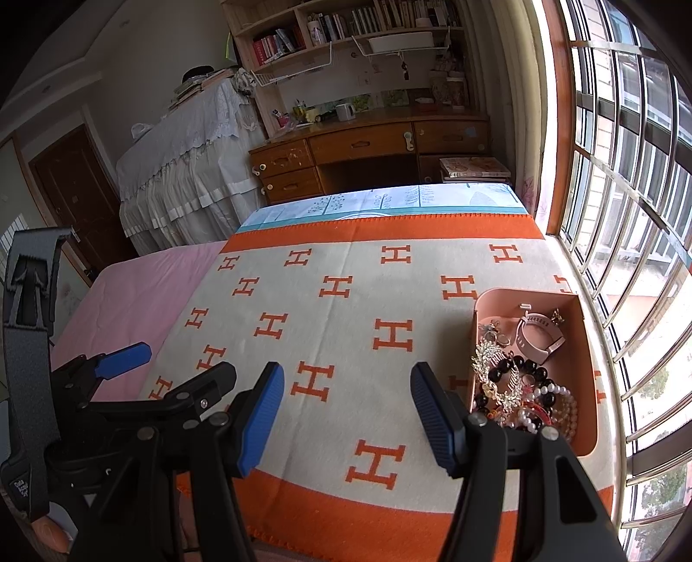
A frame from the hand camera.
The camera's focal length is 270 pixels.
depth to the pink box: 25.8 cm
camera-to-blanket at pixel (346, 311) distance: 34.8 cm
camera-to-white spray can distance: not in view
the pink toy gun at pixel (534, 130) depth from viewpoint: not in the image
